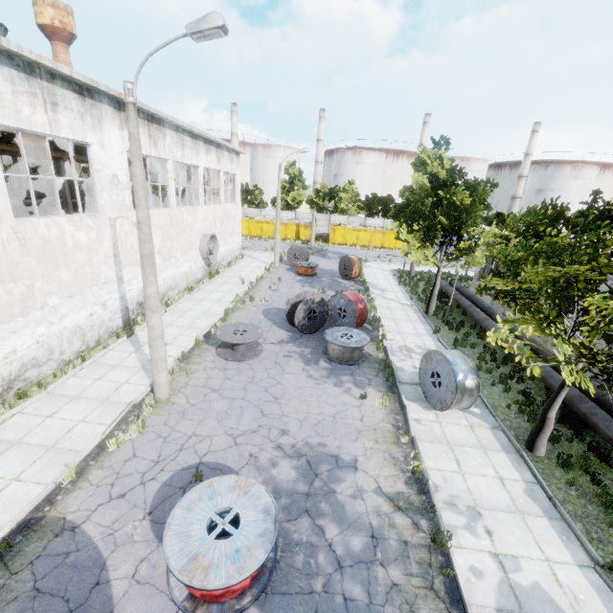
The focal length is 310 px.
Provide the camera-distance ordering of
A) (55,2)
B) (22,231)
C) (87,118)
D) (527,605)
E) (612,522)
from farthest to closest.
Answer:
(55,2) > (87,118) > (22,231) > (612,522) > (527,605)

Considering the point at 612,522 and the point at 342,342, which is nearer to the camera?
the point at 612,522

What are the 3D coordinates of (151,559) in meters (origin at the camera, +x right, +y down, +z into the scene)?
(-2.98, 4.88, 5.91)

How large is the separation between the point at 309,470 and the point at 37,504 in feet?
20.1

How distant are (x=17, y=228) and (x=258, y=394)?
912cm

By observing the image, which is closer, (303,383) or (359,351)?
(303,383)

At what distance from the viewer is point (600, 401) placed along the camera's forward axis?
399 inches

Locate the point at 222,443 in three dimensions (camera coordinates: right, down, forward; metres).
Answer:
(-2.38, 3.90, 8.69)

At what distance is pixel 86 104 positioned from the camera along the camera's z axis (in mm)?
11383

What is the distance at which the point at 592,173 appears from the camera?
7056 cm

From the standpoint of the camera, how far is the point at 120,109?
1309 centimetres

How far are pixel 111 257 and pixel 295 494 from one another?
1227 cm

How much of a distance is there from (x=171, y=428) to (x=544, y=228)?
1128 centimetres

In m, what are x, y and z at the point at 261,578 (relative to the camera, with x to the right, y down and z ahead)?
(-0.83, 5.06, 5.70)

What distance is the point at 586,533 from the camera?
7012 millimetres

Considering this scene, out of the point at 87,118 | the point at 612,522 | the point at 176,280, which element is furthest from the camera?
the point at 176,280

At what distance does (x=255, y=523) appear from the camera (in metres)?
5.83

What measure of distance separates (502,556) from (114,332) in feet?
51.2

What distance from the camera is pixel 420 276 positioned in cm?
2983

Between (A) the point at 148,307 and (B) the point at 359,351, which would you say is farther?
(B) the point at 359,351

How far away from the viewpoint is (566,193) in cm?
7181

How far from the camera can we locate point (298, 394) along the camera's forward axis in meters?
11.1

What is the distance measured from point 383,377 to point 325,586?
302 inches
